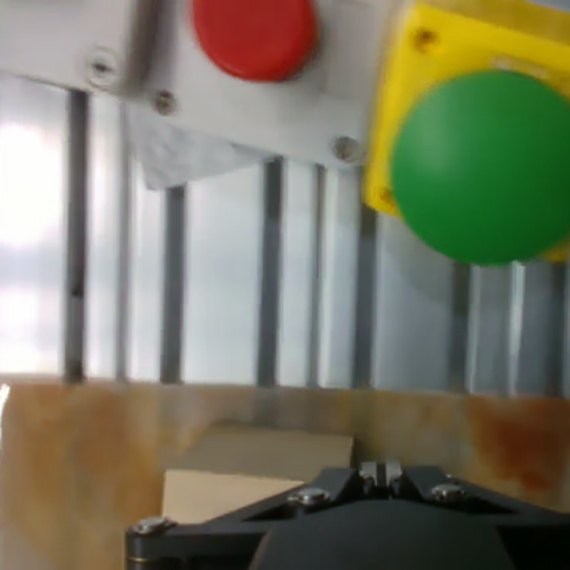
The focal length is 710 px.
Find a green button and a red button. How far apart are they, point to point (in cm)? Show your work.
Green button: pixel (494, 152), depth ≈ 19.7 cm
Red button: pixel (255, 32), depth ≈ 19.6 cm
Offset in the image plane ≈ 7.3 cm
Depth offset = 19.7 − 19.6 = 0.1 cm
Total distance = √(offset in the image plane² + depth offset²) = √(7.3² + 0.1²) = 7.3 cm
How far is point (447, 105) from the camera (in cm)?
19.4
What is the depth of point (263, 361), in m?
0.302
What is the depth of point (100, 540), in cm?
30.5
